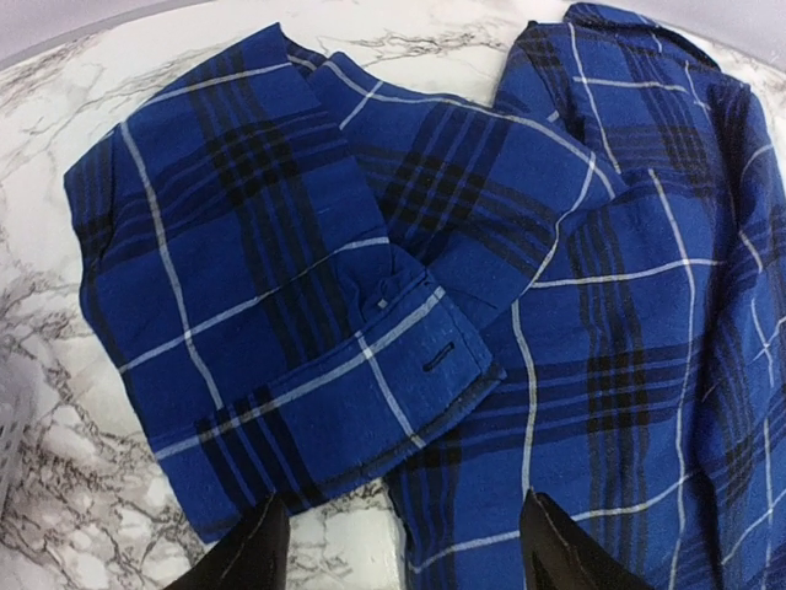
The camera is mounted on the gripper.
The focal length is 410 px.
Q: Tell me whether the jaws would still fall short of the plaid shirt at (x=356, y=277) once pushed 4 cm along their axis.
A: Yes
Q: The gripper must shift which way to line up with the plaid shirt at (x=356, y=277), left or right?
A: left
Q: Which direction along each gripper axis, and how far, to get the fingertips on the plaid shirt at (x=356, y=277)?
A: Left: 1.9 cm / up: 2.7 cm / forward: 9.4 cm
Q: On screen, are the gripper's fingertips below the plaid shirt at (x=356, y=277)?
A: Yes
